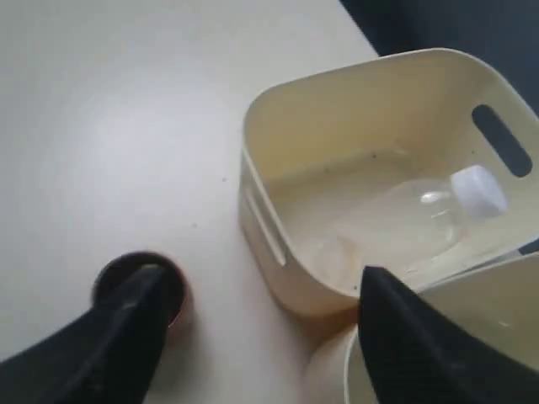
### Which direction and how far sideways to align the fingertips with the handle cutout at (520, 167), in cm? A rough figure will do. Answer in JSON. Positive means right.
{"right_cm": 24}

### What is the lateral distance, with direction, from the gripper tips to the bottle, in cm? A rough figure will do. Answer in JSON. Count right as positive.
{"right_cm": 16}

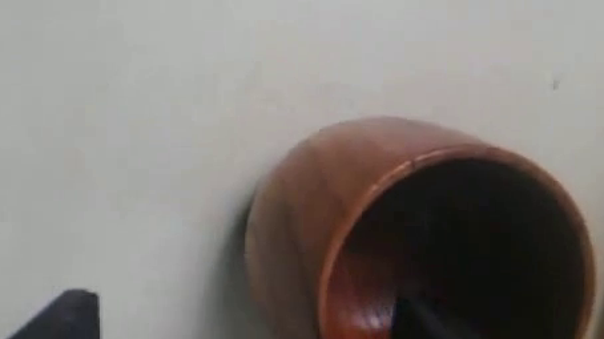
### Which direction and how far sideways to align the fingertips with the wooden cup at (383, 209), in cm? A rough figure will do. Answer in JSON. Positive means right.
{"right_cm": 4}

